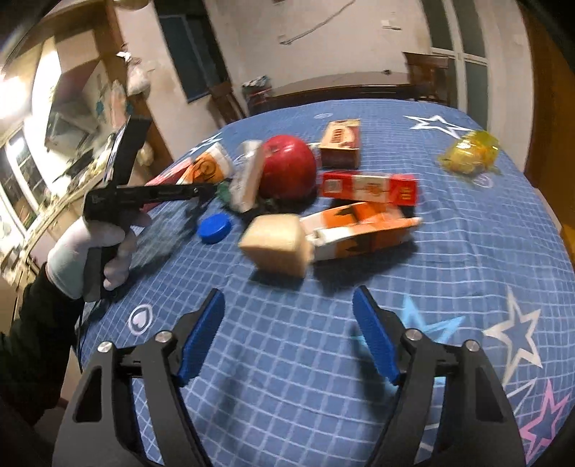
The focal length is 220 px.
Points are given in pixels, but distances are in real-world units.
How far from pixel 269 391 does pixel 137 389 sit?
123mm

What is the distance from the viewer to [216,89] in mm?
1407

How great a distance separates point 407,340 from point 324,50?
226.5cm

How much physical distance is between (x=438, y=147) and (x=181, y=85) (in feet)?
5.80

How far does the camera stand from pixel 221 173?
29.7 cm

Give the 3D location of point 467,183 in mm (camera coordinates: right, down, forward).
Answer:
(211, -64, 194)

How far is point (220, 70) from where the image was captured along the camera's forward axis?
173.9 cm

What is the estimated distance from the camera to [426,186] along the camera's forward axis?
8.15 inches

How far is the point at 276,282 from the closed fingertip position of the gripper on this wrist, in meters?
0.05

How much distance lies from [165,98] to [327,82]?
1.10 m

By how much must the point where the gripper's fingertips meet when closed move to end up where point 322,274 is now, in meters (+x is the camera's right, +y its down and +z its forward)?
(0.023, -0.008, 0.039)

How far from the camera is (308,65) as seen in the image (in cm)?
163.3

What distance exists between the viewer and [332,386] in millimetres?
107

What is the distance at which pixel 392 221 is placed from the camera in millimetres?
143

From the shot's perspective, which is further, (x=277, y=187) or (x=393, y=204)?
(x=277, y=187)

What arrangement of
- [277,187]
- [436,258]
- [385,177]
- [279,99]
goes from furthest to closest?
[279,99]
[277,187]
[385,177]
[436,258]

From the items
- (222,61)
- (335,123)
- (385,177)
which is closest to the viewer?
(385,177)

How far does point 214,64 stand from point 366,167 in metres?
2.37

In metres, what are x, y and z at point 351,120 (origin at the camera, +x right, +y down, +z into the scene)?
(0.106, -0.203, 0.335)

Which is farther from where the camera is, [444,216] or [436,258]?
[444,216]

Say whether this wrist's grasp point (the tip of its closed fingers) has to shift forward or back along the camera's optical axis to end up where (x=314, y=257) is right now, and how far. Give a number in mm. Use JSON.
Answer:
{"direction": "forward", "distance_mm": 40}

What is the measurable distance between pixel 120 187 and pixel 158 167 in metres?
1.47

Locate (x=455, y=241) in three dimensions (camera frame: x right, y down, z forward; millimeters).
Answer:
(139, 4, 149)

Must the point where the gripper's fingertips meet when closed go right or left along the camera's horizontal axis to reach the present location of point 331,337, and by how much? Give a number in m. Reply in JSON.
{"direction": "right", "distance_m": 0.025}

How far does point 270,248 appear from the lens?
0.501 ft

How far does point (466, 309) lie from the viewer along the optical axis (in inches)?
4.30

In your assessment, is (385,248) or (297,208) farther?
(297,208)
